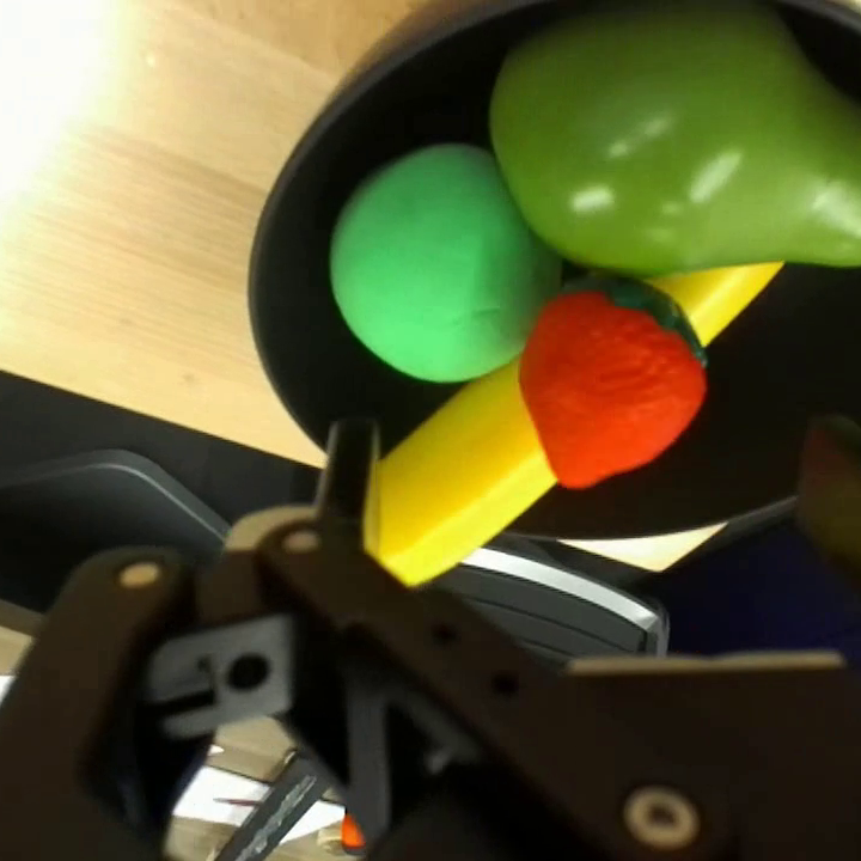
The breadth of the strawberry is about 1.5in.
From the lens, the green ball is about 8.1in away.
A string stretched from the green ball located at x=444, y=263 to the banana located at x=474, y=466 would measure 2.2in.
